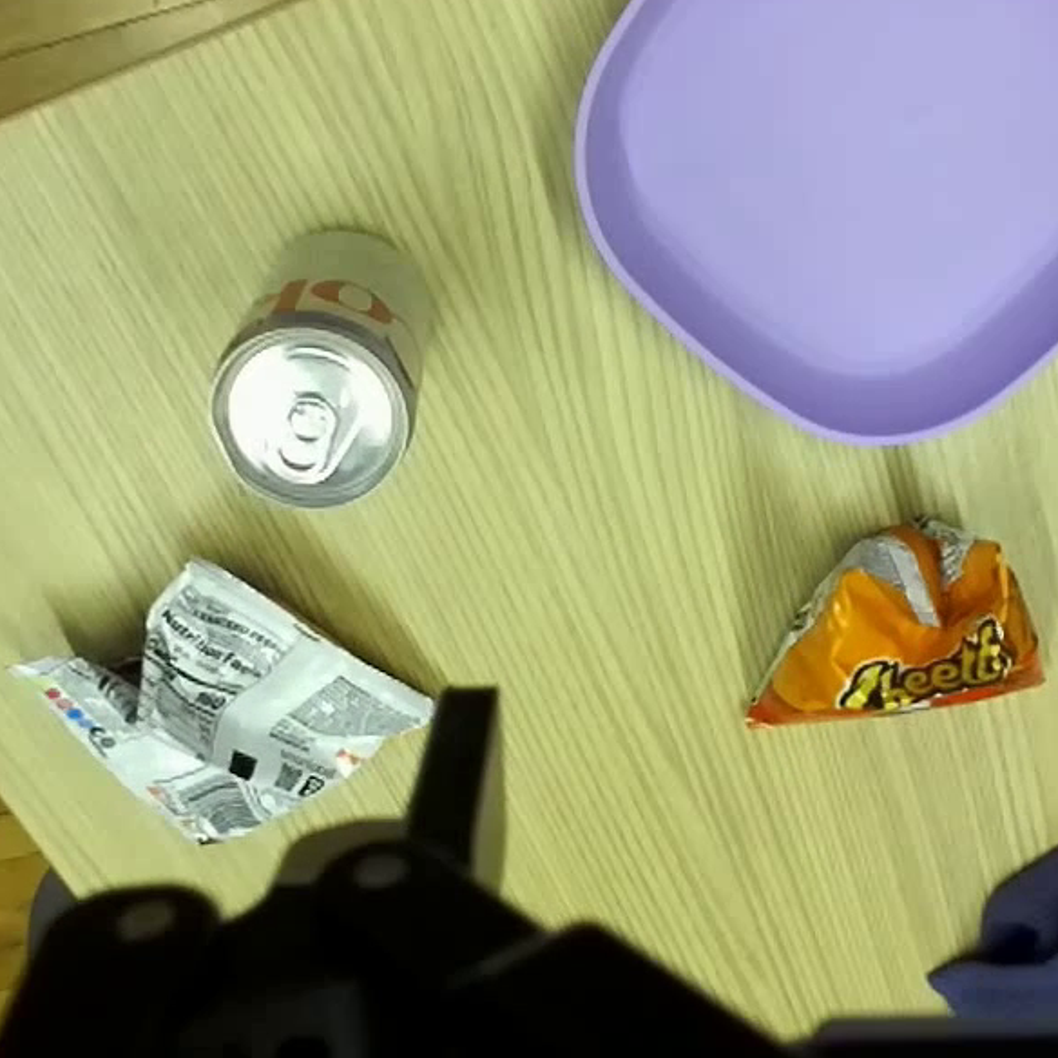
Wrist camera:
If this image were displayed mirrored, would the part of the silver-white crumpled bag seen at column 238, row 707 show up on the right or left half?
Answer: right
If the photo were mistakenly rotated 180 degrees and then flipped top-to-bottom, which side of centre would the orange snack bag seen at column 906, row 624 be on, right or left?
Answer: left
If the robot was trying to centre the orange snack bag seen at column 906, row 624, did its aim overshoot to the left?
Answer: yes
